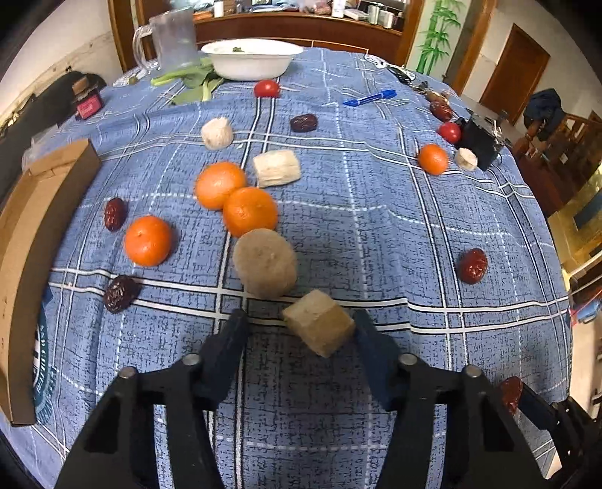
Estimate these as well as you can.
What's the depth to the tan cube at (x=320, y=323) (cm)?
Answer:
Around 10.0 cm.
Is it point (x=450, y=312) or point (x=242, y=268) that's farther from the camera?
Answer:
Point (x=450, y=312).
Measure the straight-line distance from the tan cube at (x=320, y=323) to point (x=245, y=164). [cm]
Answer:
Around 14.3 cm.
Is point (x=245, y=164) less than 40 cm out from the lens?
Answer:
Yes.
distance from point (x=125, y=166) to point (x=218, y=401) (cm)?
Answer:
Around 23.4 cm.
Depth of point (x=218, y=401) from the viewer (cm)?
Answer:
Around 6.6 cm.
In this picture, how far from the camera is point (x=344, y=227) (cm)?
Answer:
Around 15.8 cm.
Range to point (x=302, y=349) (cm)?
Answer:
Around 11.8 cm.
